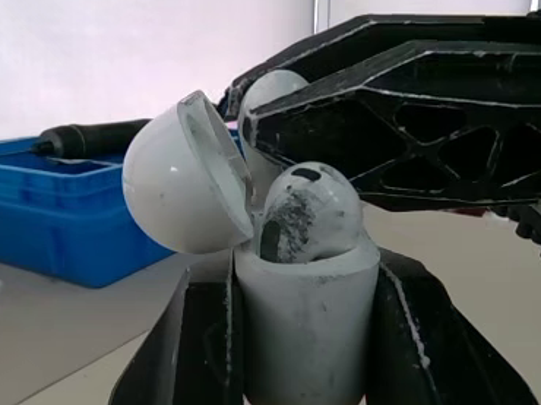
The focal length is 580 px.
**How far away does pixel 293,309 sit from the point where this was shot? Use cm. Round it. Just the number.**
7

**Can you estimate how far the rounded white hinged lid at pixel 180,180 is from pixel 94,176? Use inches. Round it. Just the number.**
14

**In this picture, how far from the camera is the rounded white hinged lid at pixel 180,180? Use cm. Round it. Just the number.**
7

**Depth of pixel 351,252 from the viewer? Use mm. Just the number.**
77

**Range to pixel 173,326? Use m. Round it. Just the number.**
0.07

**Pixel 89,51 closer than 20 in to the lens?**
No

